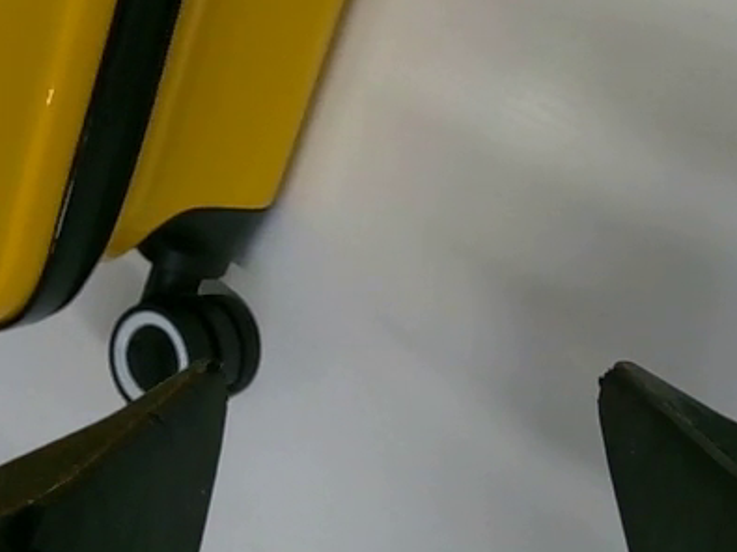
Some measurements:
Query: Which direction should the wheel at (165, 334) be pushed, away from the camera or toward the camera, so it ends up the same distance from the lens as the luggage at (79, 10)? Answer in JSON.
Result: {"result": "toward the camera"}
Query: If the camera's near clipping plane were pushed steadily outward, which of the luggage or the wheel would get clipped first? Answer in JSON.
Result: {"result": "the luggage"}
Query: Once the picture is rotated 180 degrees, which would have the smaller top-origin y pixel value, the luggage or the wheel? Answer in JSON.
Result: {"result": "the wheel"}
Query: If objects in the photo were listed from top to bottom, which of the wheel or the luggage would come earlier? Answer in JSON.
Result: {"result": "the luggage"}
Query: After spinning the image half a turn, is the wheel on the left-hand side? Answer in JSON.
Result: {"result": "no"}
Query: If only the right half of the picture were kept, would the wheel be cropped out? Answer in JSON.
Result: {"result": "yes"}
